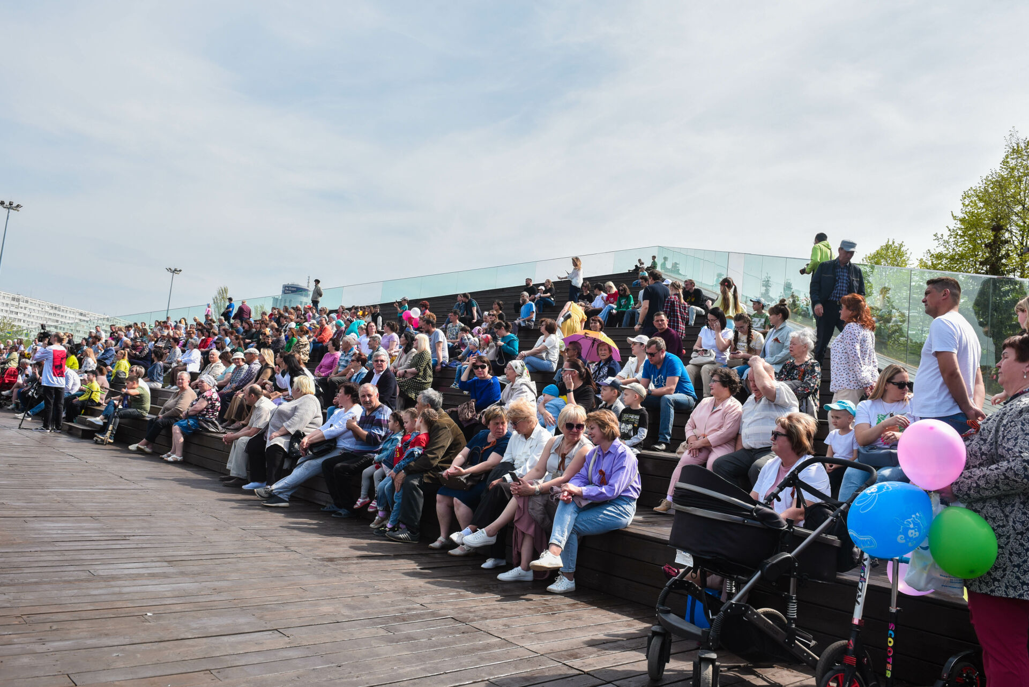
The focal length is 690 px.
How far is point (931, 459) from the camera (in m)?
3.043
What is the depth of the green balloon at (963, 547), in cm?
285.0
